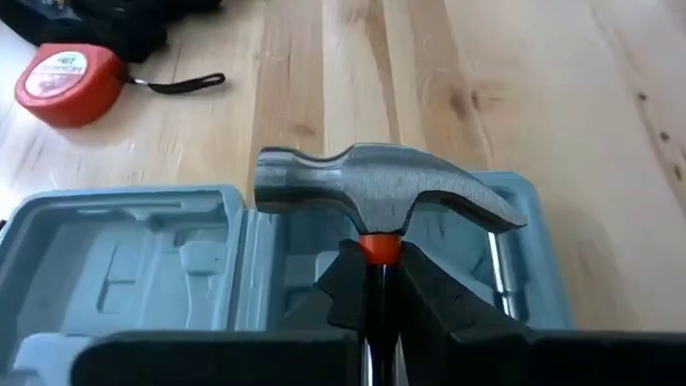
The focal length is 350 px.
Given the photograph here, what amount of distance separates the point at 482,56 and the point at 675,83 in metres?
0.103

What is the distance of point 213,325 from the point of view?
162 millimetres

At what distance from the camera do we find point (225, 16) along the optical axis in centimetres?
26.6

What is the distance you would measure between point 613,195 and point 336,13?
20.5 cm

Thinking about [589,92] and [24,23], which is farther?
[24,23]

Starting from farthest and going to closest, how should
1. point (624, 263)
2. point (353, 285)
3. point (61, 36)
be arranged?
1. point (61, 36)
2. point (624, 263)
3. point (353, 285)

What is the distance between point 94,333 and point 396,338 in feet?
0.528

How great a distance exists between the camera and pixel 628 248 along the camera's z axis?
0.511 feet

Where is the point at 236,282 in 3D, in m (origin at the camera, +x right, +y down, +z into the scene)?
(-0.048, 0.041, 0.159)

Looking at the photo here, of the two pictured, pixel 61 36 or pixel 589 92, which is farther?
pixel 61 36

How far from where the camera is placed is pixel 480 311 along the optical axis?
64mm

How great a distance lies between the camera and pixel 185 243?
7.33 inches

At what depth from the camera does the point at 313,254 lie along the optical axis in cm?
17.3

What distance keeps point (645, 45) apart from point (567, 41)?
0.042 m

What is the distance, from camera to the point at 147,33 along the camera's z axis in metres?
0.251

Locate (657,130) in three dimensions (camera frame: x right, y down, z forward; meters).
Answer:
(0.163, -0.033, 0.179)

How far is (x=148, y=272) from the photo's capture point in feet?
0.596
